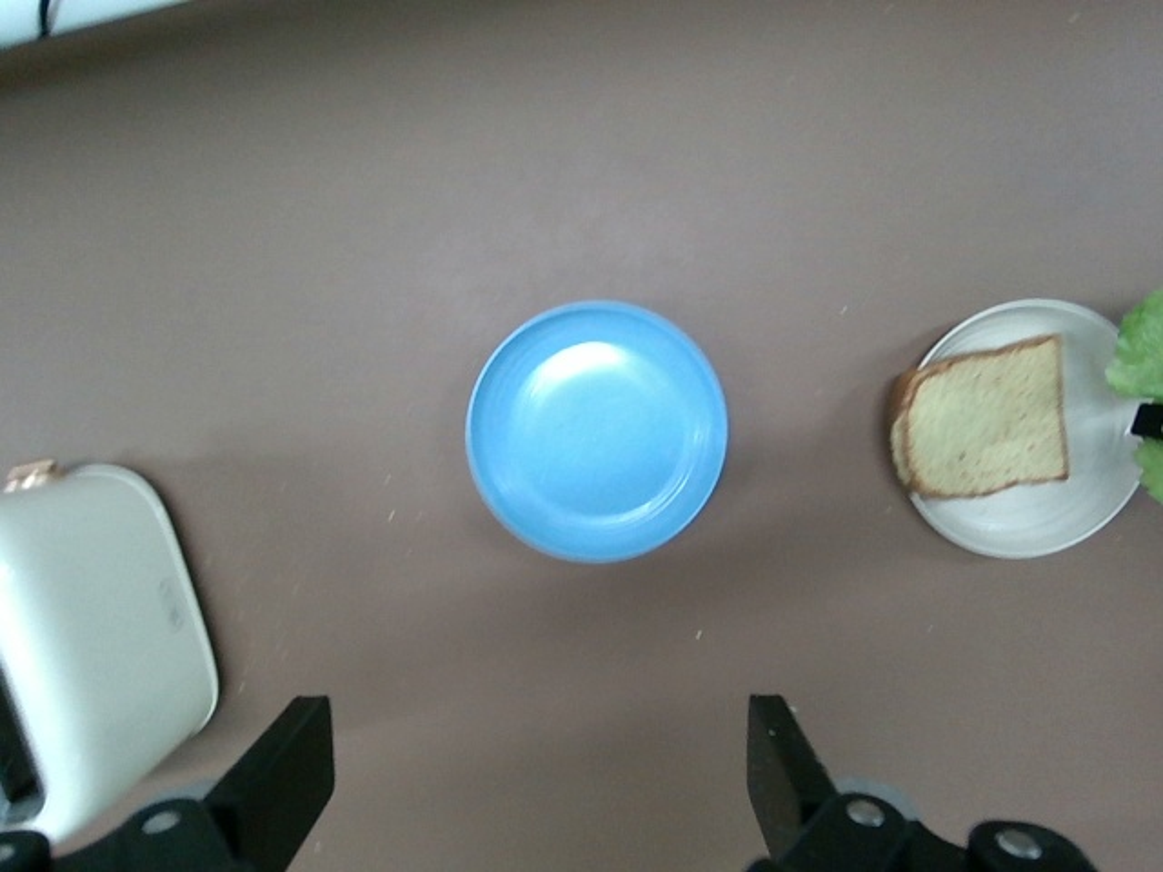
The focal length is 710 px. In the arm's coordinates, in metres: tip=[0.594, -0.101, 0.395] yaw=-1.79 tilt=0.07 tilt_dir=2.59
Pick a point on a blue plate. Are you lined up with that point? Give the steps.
Blue plate: pixel (595, 431)
Spot straight below the gripper: (585, 445)
Gap right in the picture ≈ 0.007 m
Gap up in the picture ≈ 0.011 m
Picture right, in the arm's axes = (cos(yaw), sin(yaw)) = (cos(-1.79), sin(-1.79)) = (-0.217, -0.976)
Picture up, in the arm's axes = (-sin(yaw), cos(yaw)) = (0.976, -0.217)
Move = gap right · picture right + gap up · picture up = 0.007 · (-0.217, -0.976) + 0.011 · (0.976, -0.217) = (0.009, -0.009) m
Target = tip + move = (0.594, -0.101) + (0.009, -0.009) = (0.603, -0.110) m
Length of the move = √(0.009² + (-0.009)²) = 0.013 m
Lined up (within 0.02 m)? 0.013 < 0.02, so yes
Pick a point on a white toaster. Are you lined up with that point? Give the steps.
White toaster: pixel (106, 658)
Spot straight below the gripper: (585, 445)
Gap right in the picture ≈ -0.319 m
Gap up in the picture ≈ -0.121 m
Picture right, in the arm's axes = (cos(yaw), sin(yaw)) = (cos(-1.79), sin(-1.79)) = (-0.217, -0.976)
Picture up, in the arm's axes = (-sin(yaw), cos(yaw)) = (0.976, -0.217)
Move = gap right · picture right + gap up · picture up = -0.319 · (-0.217, -0.976) + (-0.121) · (0.976, -0.217) = (-0.049, 0.338) m
Target = tip + move = (0.594, -0.101) + (-0.049, 0.338) = (0.545, 0.237) m
Length of the move = √((-0.049)² + 0.338²) = 0.342 m
Lined up (within 0.02 m)? 0.342 ≥ 0.02, so no
